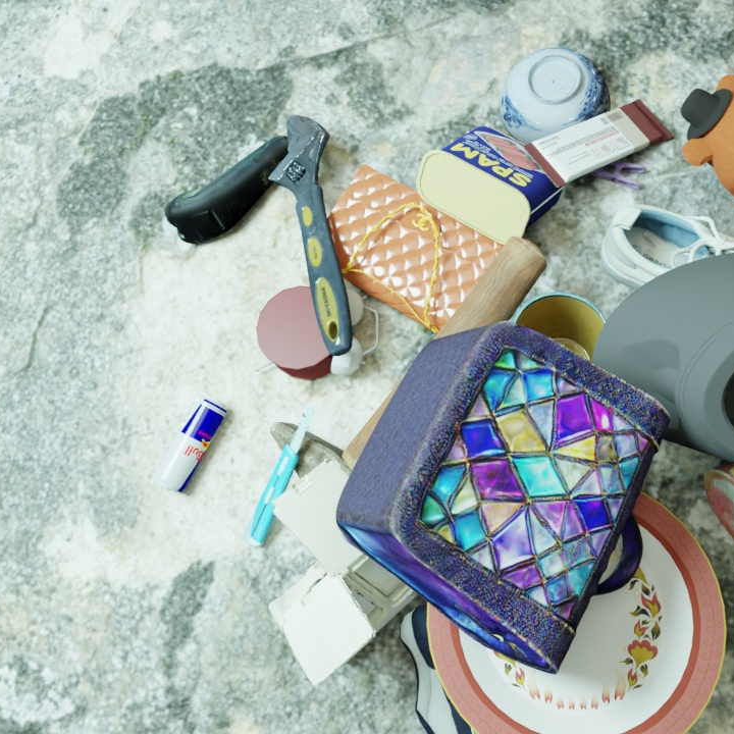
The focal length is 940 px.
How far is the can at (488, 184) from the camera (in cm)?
89.0
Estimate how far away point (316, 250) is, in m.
0.886
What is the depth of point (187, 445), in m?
0.876
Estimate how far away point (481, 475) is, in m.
0.626
